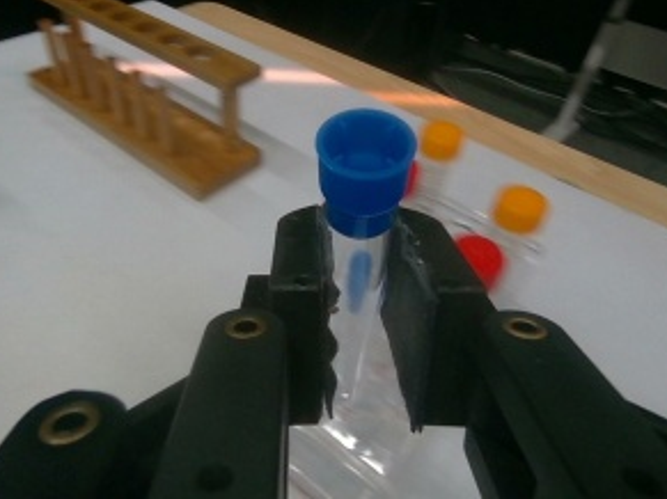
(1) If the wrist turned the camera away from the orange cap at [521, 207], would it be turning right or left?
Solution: left
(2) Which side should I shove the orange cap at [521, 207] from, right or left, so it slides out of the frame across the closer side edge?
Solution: left
